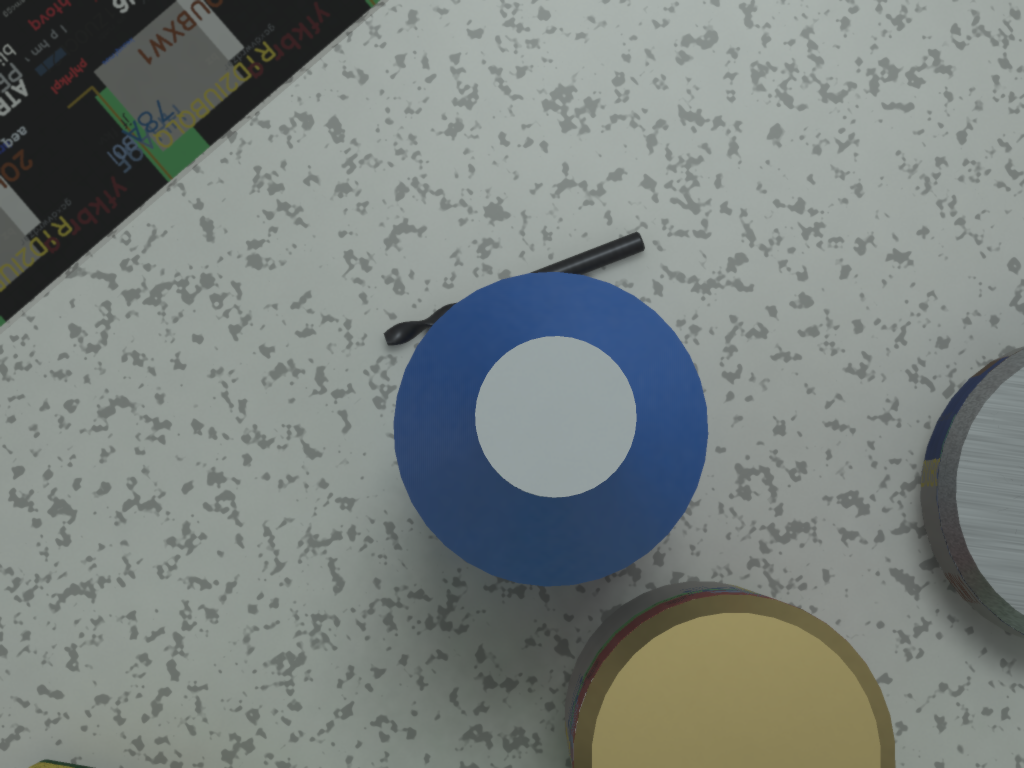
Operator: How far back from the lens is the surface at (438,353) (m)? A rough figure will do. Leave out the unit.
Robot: 0.49
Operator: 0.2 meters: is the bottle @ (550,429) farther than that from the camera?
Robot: Yes
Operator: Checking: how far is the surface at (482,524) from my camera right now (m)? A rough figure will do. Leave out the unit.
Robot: 0.49
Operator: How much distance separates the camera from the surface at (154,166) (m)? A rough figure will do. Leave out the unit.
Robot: 1.59
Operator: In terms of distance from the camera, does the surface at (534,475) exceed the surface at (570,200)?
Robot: No
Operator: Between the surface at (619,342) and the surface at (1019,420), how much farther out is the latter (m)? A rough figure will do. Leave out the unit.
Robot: 0.14
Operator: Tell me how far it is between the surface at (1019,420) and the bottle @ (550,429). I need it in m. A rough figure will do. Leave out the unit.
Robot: 0.22
